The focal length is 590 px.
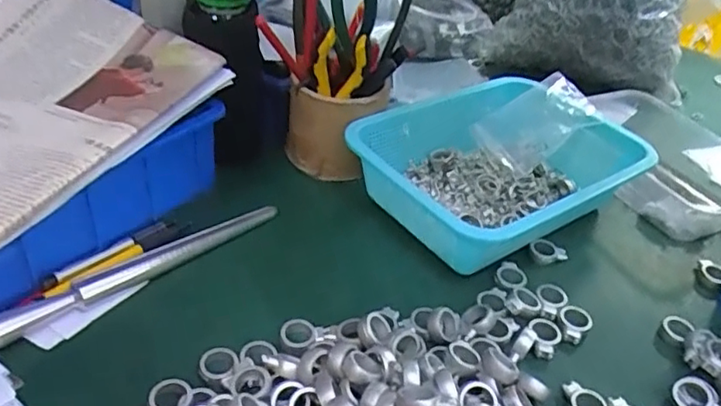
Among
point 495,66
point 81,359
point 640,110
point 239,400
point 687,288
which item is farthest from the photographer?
point 495,66

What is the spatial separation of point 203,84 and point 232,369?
245 mm

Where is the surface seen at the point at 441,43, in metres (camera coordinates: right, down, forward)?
(0.116, -0.228, 0.841)

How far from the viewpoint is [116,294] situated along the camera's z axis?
1.466 feet

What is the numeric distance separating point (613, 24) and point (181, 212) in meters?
0.57

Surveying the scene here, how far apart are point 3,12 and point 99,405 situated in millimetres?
393

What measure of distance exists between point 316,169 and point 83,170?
0.26 meters

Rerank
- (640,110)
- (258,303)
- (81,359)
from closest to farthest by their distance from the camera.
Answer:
1. (81,359)
2. (258,303)
3. (640,110)

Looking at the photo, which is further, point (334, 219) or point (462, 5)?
point (462, 5)

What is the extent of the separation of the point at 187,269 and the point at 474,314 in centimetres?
23.6

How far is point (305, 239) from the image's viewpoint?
54.0 cm

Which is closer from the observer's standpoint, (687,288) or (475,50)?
(687,288)

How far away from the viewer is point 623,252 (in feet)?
1.89

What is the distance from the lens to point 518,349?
0.43m

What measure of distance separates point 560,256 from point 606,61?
361 millimetres

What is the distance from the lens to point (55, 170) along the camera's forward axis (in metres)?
0.40

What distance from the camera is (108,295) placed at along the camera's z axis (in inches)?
17.43

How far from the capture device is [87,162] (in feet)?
1.34

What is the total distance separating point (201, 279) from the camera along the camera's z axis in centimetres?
48.8

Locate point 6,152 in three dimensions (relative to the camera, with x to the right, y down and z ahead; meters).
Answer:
(-0.253, -0.036, 0.421)

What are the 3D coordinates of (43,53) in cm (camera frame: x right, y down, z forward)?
(-28.2, -13.3, 52.3)

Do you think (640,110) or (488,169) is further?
(640,110)

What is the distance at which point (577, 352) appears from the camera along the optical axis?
0.46 metres
